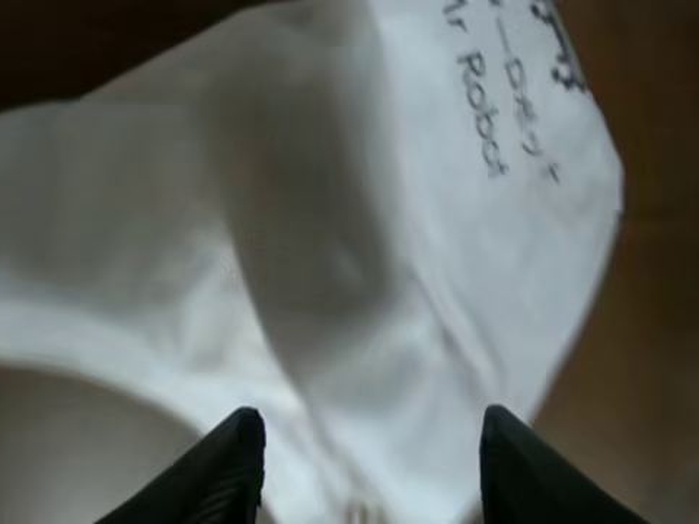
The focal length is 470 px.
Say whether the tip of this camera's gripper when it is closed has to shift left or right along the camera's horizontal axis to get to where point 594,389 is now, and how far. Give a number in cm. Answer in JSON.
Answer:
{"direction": "right", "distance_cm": 15.3}

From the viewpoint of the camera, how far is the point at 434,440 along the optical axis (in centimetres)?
21.6

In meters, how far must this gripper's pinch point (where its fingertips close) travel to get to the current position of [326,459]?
0.11

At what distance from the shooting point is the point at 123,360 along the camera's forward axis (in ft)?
0.54

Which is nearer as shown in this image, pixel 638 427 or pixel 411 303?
pixel 411 303

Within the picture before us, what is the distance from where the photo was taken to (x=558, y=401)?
10.89 inches

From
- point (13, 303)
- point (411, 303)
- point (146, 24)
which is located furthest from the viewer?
point (411, 303)

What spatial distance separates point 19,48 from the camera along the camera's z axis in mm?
150

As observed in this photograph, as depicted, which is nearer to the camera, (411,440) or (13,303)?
(13,303)

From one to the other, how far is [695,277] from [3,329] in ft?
1.37

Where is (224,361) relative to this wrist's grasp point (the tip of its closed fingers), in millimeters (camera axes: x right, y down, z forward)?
(-48, 3, 82)

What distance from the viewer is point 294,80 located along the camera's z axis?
17.6cm

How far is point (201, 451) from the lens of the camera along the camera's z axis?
74mm

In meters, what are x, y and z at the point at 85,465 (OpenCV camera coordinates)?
(-0.090, 0.069, 0.162)

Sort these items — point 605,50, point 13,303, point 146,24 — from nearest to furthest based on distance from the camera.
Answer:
point 13,303 → point 146,24 → point 605,50

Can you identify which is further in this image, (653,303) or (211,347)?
(653,303)

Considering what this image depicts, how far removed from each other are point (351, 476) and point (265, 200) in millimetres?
122

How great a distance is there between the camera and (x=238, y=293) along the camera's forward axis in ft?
0.58

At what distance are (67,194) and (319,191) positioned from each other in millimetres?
85

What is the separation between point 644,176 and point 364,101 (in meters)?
0.23

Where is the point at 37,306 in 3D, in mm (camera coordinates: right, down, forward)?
(-97, 14, 148)

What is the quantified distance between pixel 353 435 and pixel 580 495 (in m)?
0.15

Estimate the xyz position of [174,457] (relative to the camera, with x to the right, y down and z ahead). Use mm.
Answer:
(-65, 73, 176)

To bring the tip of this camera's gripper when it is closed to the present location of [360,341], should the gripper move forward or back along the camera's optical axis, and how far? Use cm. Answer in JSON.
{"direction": "forward", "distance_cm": 9.9}

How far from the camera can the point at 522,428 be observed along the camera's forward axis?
0.08 meters

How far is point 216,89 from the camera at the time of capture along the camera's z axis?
16.8 centimetres

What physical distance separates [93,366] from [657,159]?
0.35m
